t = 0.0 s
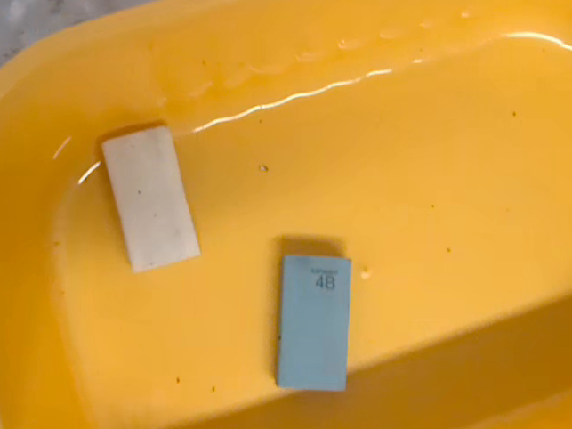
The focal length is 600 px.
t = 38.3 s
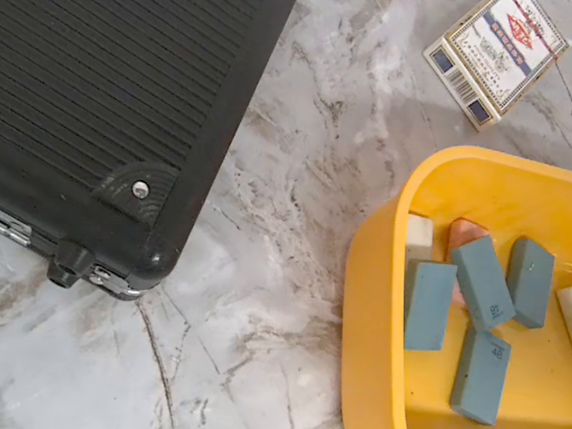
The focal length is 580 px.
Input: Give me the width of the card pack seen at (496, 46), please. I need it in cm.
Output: 5.6
